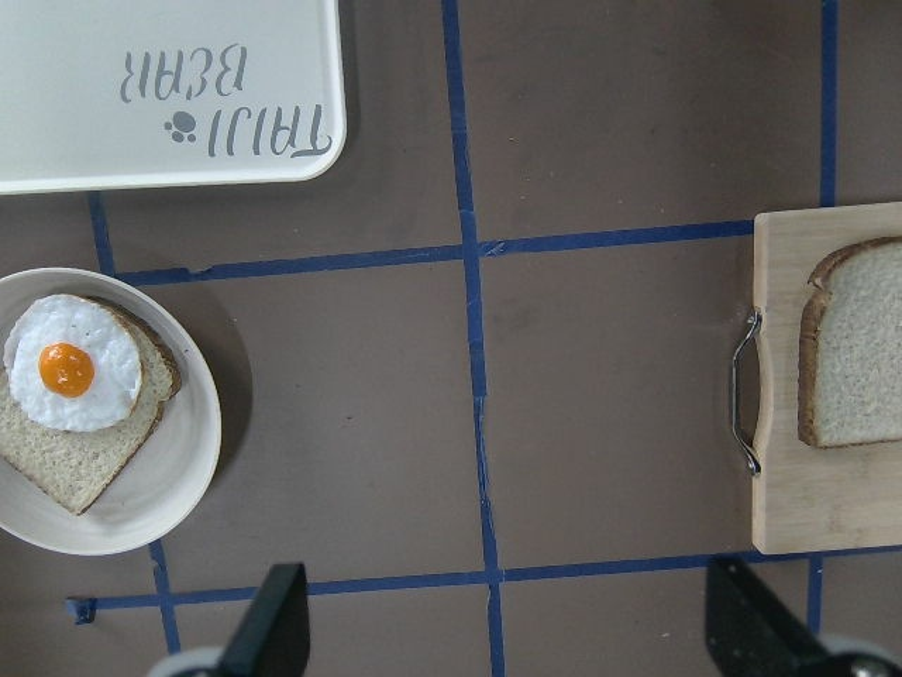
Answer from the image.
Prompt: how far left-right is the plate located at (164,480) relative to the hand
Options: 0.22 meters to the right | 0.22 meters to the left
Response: 0.22 meters to the left

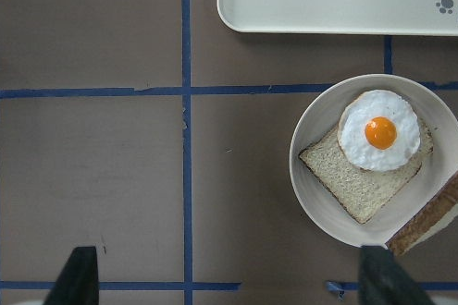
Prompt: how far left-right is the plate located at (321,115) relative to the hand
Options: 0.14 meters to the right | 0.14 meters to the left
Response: 0.14 meters to the right

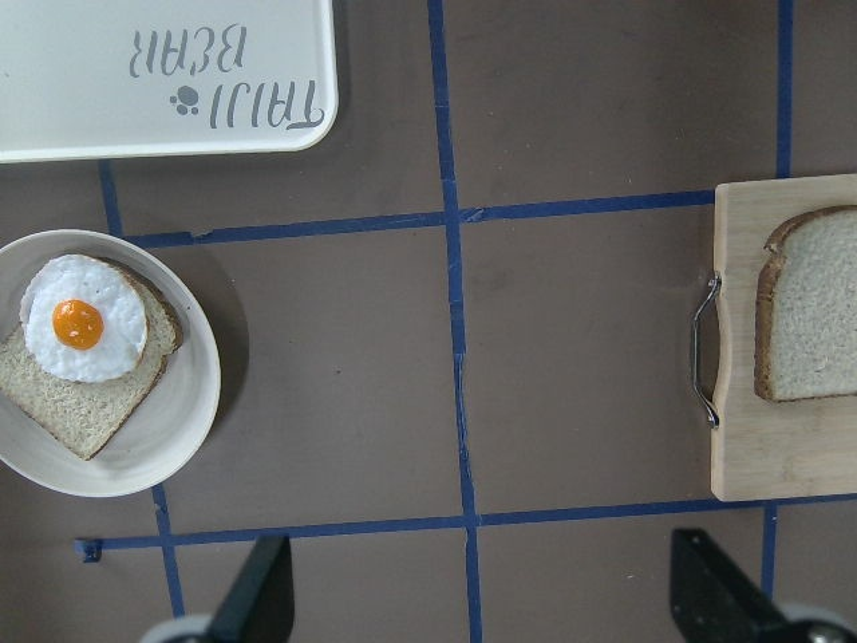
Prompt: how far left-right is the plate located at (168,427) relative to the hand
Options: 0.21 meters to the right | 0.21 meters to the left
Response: 0.21 meters to the left

